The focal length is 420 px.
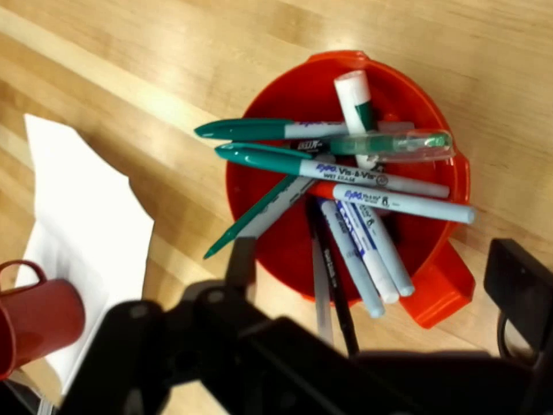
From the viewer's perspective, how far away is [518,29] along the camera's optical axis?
0.250 meters

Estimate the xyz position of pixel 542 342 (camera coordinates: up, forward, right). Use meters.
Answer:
(-0.040, 0.122, 0.079)

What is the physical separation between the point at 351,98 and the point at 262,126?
0.054 m

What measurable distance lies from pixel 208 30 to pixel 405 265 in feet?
0.866

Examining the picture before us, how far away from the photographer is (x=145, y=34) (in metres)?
0.407

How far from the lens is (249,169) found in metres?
0.283

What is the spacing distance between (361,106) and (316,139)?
0.038m

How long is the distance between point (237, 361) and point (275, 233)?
184mm

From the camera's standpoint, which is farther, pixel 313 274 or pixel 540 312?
pixel 313 274

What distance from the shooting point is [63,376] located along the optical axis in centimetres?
50.2

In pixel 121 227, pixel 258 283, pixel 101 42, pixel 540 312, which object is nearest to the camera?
pixel 540 312

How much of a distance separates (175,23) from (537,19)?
0.288 metres

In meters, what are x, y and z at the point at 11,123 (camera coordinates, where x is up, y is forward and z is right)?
(0.104, 0.538, -0.327)

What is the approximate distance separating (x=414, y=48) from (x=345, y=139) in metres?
0.095

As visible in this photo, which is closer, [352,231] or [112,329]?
[112,329]

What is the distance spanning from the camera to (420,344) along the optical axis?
0.980ft

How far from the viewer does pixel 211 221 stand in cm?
38.6

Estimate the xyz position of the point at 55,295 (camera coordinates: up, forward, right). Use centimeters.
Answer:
(-9.5, 46.3, -23.6)

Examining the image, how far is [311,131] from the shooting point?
0.850ft

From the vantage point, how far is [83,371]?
0.088m

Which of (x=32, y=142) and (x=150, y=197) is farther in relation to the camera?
(x=32, y=142)

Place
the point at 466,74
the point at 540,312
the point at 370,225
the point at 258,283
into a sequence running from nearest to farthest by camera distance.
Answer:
1. the point at 540,312
2. the point at 370,225
3. the point at 466,74
4. the point at 258,283

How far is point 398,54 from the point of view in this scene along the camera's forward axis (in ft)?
0.943
